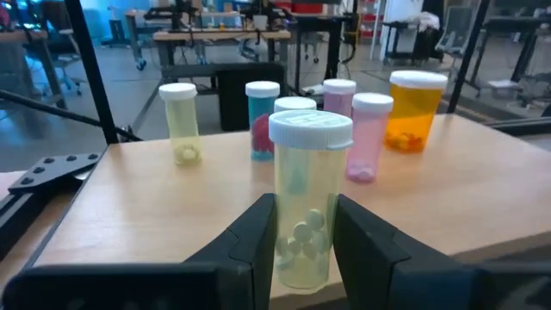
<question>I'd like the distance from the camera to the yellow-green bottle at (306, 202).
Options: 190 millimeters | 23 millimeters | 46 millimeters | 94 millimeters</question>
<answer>94 millimeters</answer>
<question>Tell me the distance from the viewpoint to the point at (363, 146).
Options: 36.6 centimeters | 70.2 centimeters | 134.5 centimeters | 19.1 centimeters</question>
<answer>19.1 centimeters</answer>
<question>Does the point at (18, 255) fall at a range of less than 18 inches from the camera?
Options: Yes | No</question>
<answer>Yes</answer>
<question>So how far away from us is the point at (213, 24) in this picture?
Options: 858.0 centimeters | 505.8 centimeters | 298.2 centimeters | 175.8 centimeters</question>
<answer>298.2 centimeters</answer>
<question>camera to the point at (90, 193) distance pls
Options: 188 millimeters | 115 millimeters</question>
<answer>188 millimeters</answer>
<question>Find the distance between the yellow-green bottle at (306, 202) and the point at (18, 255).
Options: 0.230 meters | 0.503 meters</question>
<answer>0.230 meters</answer>
